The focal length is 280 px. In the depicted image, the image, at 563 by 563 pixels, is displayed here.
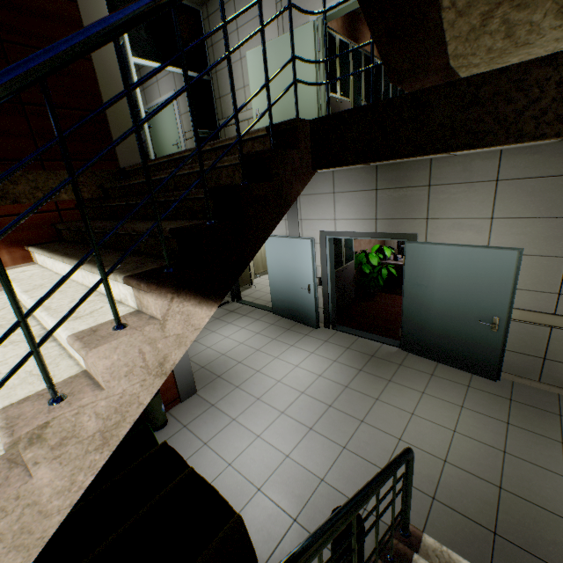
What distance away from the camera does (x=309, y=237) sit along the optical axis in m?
5.74

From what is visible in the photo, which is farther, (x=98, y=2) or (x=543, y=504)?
(x=98, y=2)

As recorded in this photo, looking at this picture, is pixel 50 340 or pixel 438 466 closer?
pixel 50 340

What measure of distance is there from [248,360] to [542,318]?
15.1 feet

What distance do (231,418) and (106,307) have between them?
10.7 feet

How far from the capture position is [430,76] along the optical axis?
120 centimetres

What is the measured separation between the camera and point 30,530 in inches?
37.8

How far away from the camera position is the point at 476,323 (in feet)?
13.8

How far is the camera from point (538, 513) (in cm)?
264

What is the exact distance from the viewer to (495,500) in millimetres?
2773

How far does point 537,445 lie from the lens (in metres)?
3.27

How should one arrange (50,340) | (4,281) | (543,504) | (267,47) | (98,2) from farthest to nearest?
(267,47)
(98,2)
(543,504)
(50,340)
(4,281)

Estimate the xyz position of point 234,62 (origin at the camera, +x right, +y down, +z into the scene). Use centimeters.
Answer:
(-97, -451, 579)

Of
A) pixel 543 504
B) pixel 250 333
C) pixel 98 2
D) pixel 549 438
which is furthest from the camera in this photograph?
pixel 250 333

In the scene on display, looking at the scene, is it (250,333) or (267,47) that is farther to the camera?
(250,333)

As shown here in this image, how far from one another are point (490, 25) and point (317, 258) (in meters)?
5.04

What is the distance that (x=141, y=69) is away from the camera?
7883 mm

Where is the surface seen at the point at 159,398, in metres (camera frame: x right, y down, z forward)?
(-1.72, 1.66, 3.97)

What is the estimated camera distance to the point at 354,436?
3.62m

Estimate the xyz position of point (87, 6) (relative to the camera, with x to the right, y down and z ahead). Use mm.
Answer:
(-2031, -2878, 2947)

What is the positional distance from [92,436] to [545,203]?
4.90 metres

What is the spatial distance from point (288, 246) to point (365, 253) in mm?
2726

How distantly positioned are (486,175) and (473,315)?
1.97 metres
